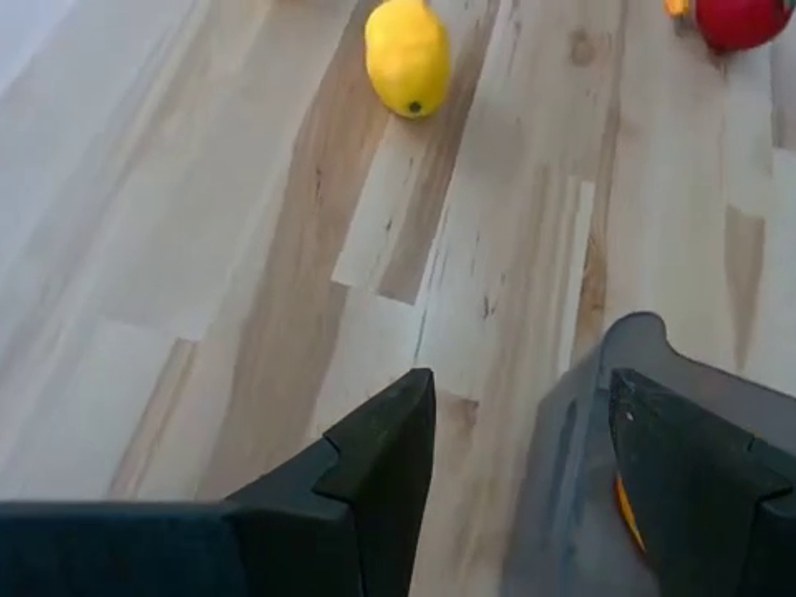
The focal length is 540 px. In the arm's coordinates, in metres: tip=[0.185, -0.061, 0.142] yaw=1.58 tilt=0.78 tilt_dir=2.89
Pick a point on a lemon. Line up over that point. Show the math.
Lemon: at (407, 42)
Spot straight below the gripper: (419, 471)
Error right in the picture ~ -0.024 m
Error up in the picture ~ 0.207 m
Picture right, in the arm's axes = (cos(yaw), sin(yaw)) = (cos(1.58), sin(1.58)) = (-0.009, 1.000)
Picture up, in the arm's axes = (-sin(yaw), cos(yaw)) = (-1.000, -0.009)
Move = error right * picture right + error up * picture up = -0.024 * (-0.009, 1.000) + 0.207 * (-1.000, -0.009) = (-0.207, -0.026) m
Goal = tip + move = (0.185, -0.061) + (-0.207, -0.026) = (-0.022, -0.087) m
Length of the move = sqrt((-0.207)**2 + (-0.026)**2) = 0.209 m
Lined up to begin with (within 0.02 m)? 0.209 >= 0.02, so no
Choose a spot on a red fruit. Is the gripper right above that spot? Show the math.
Red fruit: at (735, 27)
Spot straight below the gripper: (419, 471)
Error right in the picture ~ 0.207 m
Error up in the picture ~ 0.305 m
Picture right, in the arm's axes = (cos(yaw), sin(yaw)) = (cos(1.58), sin(1.58)) = (-0.009, 1.000)
Picture up, in the arm's axes = (-sin(yaw), cos(yaw)) = (-1.000, -0.009)
Move = error right * picture right + error up * picture up = 0.207 * (-0.009, 1.000) + 0.305 * (-1.000, -0.009) = (-0.307, 0.204) m
Goal = tip + move = (0.185, -0.061) + (-0.307, 0.204) = (-0.122, 0.143) m
Length of the move = sqrt((-0.307)**2 + 0.204**2) = 0.369 m
Lined up (within 0.02 m)? 0.369 >= 0.02, so no
